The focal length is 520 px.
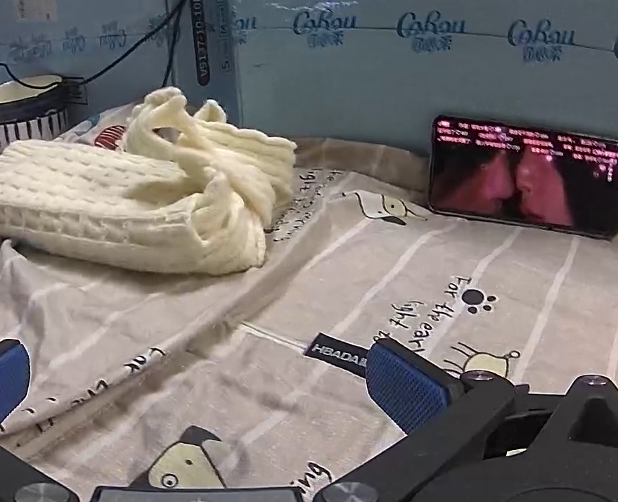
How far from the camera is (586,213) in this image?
14.63 inches

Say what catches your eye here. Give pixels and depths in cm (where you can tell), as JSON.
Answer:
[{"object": "cream sweater", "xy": [129, 201]}, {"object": "striped sheet", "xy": [459, 271], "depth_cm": 30.9}, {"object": "phone", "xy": [529, 187], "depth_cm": 38.3}, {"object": "blue boxes", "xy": [480, 32], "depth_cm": 36.4}, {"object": "striped bowl", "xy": [23, 117], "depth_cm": 54.4}]

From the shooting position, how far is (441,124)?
398mm

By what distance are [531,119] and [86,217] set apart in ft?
1.095

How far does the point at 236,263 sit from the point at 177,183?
0.088 metres

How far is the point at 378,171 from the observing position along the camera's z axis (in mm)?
427

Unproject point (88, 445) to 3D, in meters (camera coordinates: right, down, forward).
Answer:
(-0.086, 0.081, 0.189)

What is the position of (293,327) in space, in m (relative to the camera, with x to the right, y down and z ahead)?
(-0.007, 0.039, 0.267)

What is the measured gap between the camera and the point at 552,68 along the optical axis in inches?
14.02

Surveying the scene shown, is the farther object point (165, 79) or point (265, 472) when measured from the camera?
point (165, 79)

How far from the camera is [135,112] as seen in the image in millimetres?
332

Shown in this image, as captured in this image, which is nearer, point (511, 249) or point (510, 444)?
point (510, 444)

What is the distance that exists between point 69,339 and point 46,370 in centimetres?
2.5

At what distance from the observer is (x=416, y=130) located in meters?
0.415

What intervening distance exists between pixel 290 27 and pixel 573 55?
0.234 metres

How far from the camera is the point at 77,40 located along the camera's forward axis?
1.825 feet

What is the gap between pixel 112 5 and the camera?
0.498 meters

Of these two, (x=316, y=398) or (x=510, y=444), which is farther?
(x=316, y=398)
